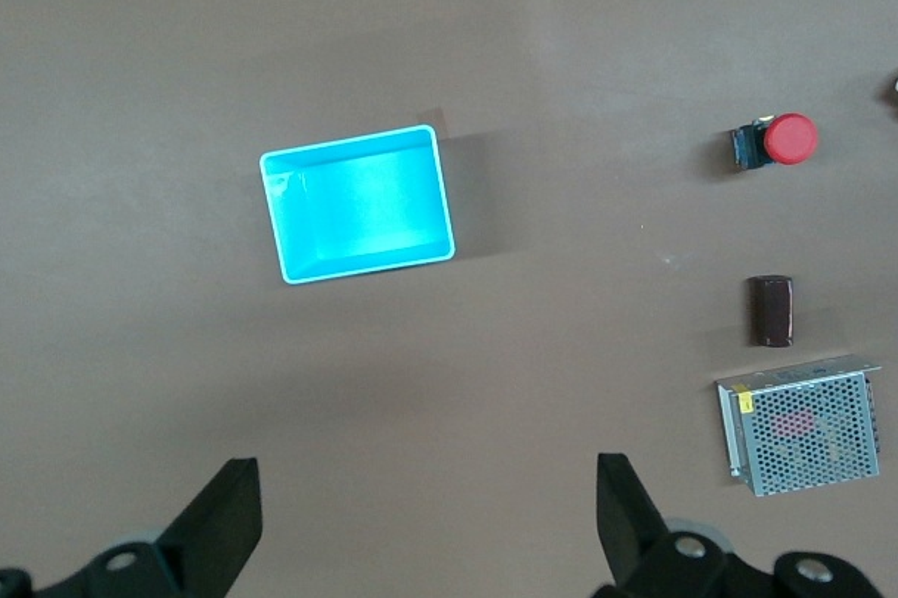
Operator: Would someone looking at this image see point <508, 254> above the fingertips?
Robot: Yes
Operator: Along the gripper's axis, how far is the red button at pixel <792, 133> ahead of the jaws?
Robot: ~28.3 cm
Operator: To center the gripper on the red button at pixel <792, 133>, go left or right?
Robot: Right
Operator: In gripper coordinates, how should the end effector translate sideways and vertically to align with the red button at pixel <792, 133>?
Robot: 25.9 cm to the right, 13.0 cm up
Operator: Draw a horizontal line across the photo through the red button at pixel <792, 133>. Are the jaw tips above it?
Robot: No
